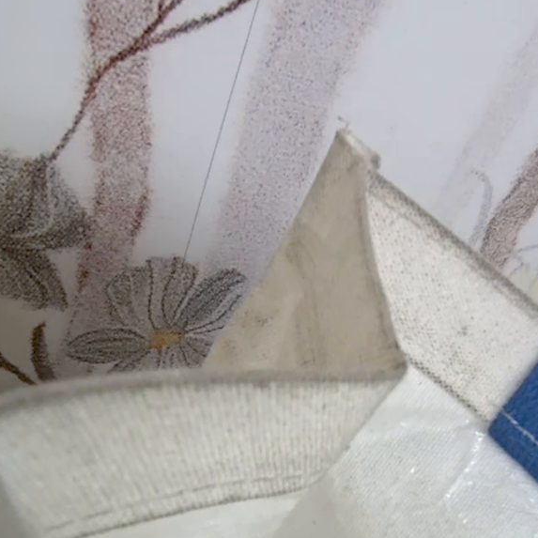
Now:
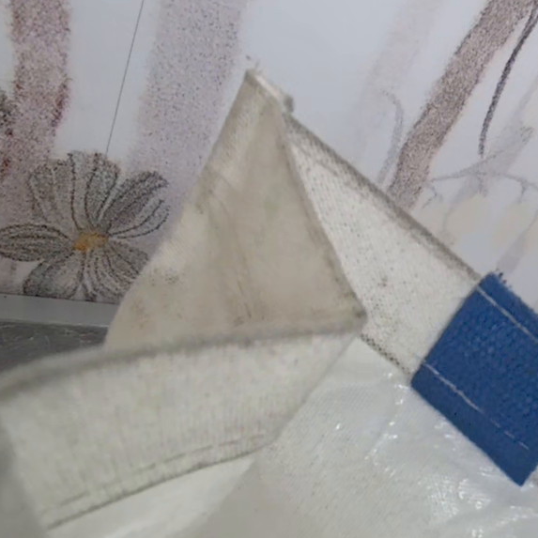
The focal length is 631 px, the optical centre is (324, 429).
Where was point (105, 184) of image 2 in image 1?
[183, 285]
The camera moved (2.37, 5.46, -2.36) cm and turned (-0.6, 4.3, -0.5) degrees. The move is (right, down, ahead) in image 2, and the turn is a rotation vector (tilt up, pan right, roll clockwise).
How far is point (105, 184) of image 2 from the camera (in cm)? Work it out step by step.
In image 1: (183, 285)
Lens distortion: small, but non-square pixels can throw off triangulation
Depth by eye ~ 37.4 cm
